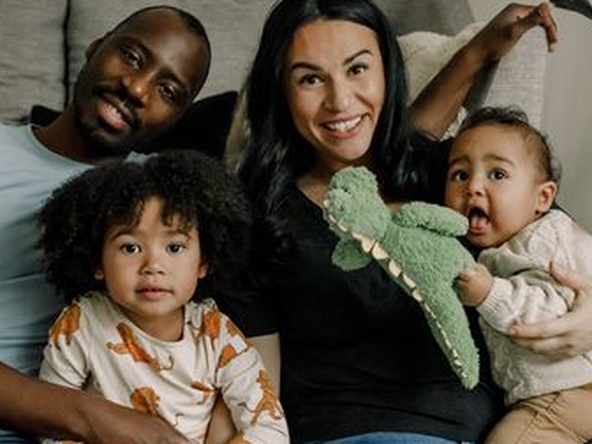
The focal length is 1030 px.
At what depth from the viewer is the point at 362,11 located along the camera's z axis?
149cm

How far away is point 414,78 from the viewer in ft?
6.31

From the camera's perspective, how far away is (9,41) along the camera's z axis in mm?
2477

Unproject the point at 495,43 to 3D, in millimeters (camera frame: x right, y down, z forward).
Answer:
(342, -305, 1790)

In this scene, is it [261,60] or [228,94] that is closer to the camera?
[261,60]

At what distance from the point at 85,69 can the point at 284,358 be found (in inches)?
21.2

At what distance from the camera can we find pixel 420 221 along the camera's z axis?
1260mm

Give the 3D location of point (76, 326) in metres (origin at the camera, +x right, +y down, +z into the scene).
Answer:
(-0.29, 0.14, 1.37)

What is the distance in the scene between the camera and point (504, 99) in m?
1.87

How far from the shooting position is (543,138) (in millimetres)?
1508

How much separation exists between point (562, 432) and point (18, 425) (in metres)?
0.71

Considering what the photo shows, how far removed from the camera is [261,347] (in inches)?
56.2

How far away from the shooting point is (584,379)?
140cm

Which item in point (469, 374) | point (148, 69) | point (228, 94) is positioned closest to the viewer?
point (469, 374)

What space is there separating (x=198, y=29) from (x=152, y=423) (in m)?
0.64

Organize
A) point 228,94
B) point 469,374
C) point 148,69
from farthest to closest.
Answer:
point 228,94 → point 148,69 → point 469,374

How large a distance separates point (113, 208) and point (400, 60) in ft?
1.56

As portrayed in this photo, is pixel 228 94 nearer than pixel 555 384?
No

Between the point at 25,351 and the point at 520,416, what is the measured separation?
682 millimetres

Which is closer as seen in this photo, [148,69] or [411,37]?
[148,69]

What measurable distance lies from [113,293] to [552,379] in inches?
23.5

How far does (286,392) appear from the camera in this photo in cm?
144

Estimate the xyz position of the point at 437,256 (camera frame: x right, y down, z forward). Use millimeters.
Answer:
(171, 42, 1245)
